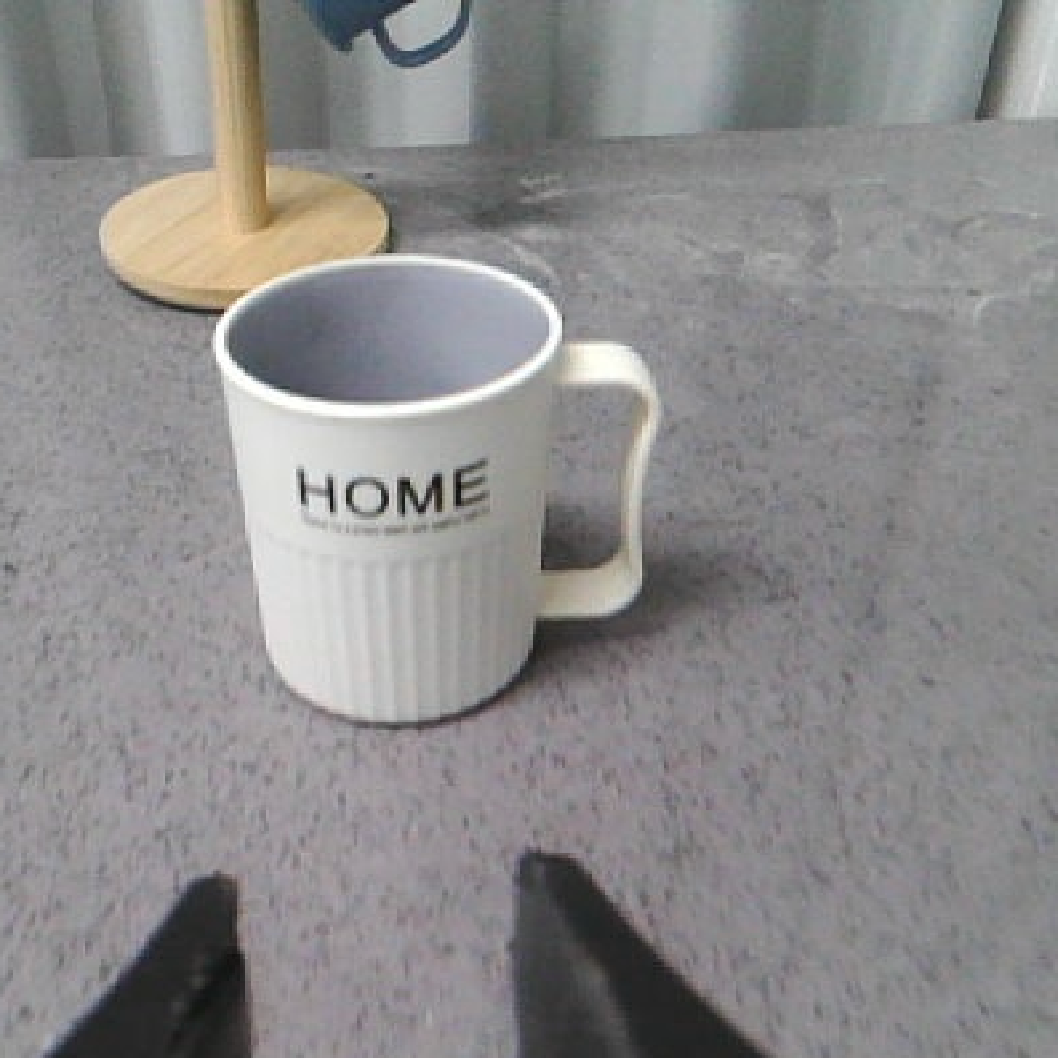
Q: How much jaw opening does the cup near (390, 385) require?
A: 10.3 cm wide.
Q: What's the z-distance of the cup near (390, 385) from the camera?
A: It's roughly 36.1 cm from the lens.
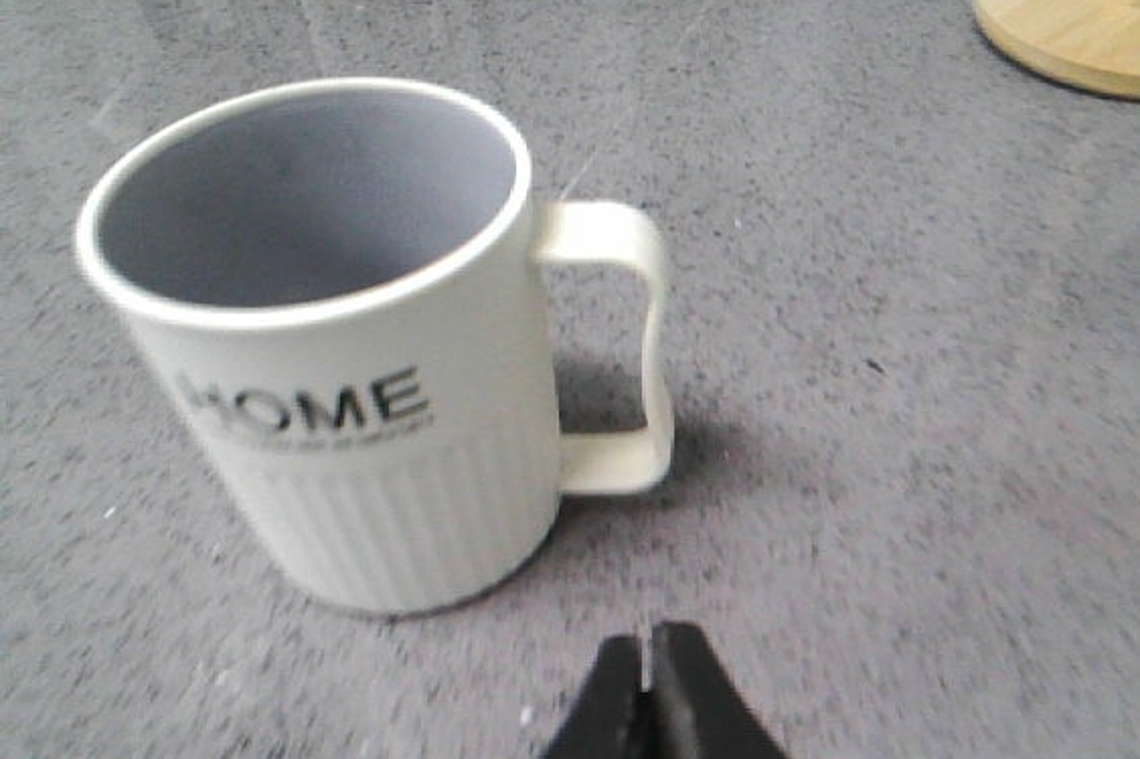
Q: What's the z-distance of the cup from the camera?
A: It's roughly 22.9 cm from the lens.
